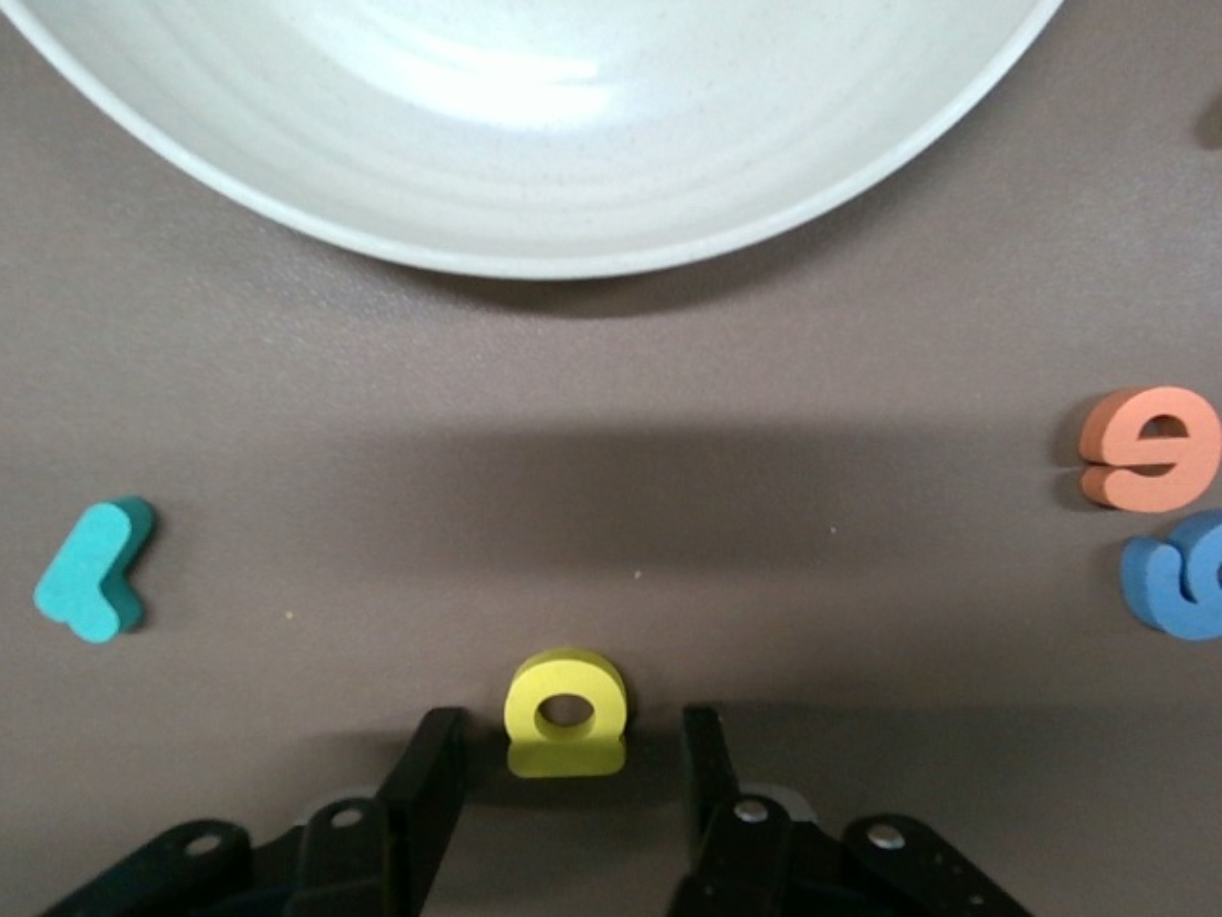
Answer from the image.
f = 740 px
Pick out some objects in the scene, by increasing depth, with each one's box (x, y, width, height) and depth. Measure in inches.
white bowl: [0, 0, 1060, 279]; 5.3 in
orange letter: [1081, 386, 141, 126]; 5.7 in

